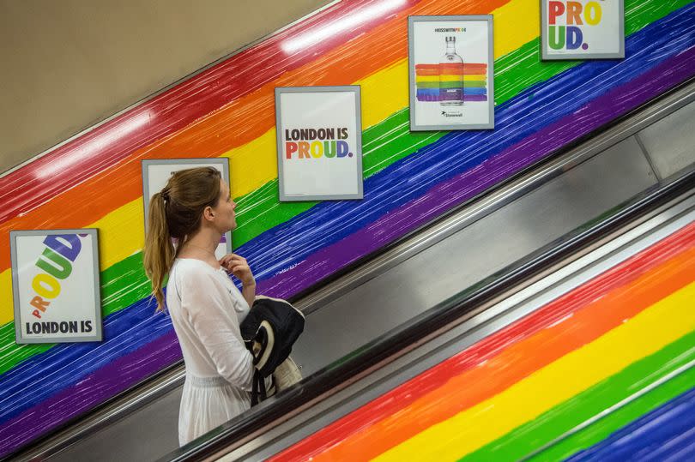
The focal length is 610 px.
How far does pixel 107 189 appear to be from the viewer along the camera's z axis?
370cm

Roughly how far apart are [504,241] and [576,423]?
243cm

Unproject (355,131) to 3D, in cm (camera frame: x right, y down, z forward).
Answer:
(5, -62, 377)

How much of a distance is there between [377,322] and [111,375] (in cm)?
168

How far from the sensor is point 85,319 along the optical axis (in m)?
3.74

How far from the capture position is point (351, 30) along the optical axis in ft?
12.3

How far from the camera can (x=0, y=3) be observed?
3631mm

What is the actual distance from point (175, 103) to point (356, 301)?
1641 mm

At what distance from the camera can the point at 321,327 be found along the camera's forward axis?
12.2 feet

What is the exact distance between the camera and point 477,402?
150 centimetres

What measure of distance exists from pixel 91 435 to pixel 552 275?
126 inches

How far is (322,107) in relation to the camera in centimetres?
375

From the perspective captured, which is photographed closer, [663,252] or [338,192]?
[663,252]

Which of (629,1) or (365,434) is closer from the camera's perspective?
(365,434)

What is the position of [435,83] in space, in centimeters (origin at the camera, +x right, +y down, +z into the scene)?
(55, -92, 381)

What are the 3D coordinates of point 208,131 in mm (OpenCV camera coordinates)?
(-852, -608, 3719)

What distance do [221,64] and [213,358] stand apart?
236 centimetres

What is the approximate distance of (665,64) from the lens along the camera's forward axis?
154 inches

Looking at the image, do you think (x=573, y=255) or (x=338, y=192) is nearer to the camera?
(x=573, y=255)

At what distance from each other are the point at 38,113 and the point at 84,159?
398 mm

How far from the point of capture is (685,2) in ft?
12.8
